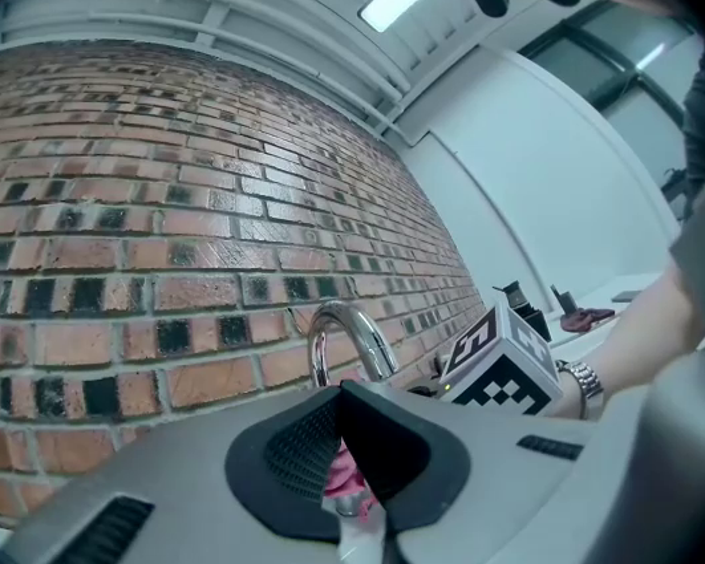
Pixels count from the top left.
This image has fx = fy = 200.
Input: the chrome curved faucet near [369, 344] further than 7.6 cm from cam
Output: yes
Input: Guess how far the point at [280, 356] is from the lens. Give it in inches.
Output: about 10.9 in
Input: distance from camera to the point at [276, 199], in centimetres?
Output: about 41.3 cm
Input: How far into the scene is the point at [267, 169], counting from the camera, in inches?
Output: about 17.2 in
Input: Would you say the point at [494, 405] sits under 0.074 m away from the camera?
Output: no
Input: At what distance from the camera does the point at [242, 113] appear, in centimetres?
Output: about 47.6 cm
